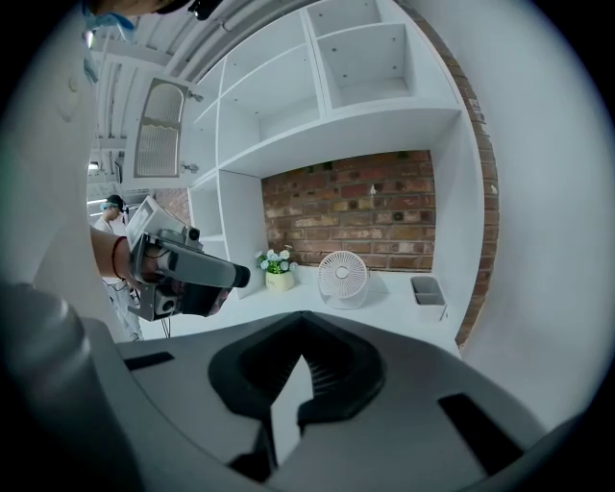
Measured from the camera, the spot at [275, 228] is 77 cm away.
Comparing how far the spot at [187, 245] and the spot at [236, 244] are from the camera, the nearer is the spot at [187, 245].
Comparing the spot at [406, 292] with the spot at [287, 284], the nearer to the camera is the spot at [406, 292].
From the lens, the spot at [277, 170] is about 58 cm away.
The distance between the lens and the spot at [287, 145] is 36 cm.
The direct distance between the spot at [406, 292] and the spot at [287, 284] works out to 48 cm.
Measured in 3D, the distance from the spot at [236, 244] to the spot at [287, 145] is 39 cm.
